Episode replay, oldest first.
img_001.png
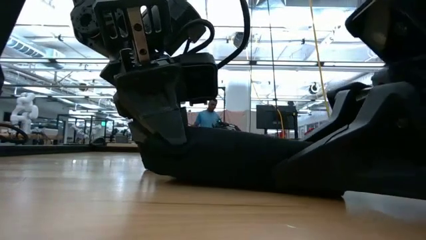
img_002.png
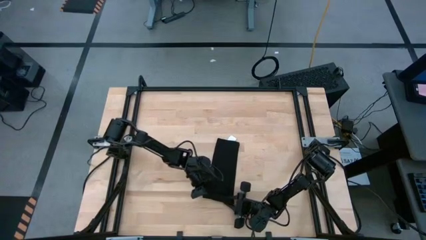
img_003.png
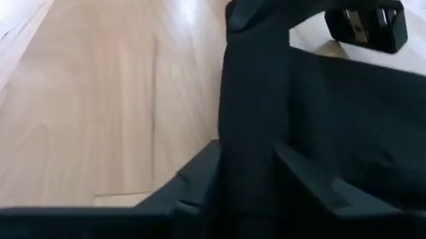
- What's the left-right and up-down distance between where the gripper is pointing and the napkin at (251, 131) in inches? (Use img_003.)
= 0.0 to the right, 0.3 up
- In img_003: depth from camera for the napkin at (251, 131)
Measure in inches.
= 4.1
